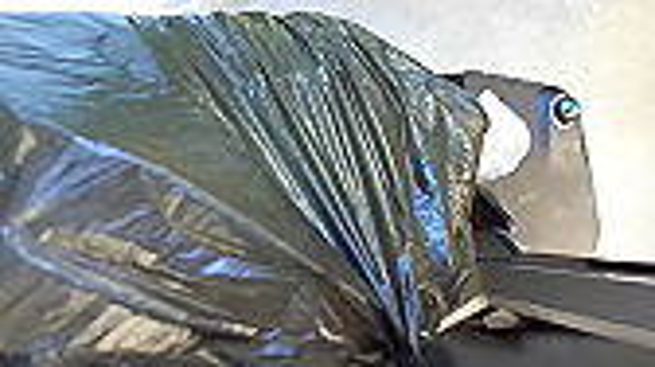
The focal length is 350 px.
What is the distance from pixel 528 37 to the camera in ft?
3.143

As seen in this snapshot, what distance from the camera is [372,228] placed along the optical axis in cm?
13.9

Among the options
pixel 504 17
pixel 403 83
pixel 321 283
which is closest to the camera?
pixel 321 283

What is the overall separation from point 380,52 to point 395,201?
84 mm

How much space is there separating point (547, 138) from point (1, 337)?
0.653m

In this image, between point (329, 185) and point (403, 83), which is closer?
point (329, 185)

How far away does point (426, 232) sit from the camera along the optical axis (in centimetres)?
15.0

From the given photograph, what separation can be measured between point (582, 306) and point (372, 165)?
152mm

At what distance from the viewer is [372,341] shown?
13.8cm

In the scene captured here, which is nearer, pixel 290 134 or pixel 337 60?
pixel 290 134

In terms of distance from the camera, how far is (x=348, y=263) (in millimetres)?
135

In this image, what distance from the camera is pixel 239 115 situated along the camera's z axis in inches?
5.95

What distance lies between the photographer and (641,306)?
0.667 ft

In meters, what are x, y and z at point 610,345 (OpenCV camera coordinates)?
(0.144, 0.083, 0.180)

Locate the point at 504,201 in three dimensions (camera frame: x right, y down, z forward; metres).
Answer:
(0.262, 0.026, 0.522)

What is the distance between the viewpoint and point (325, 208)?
138 millimetres

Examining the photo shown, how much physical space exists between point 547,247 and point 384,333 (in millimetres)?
503
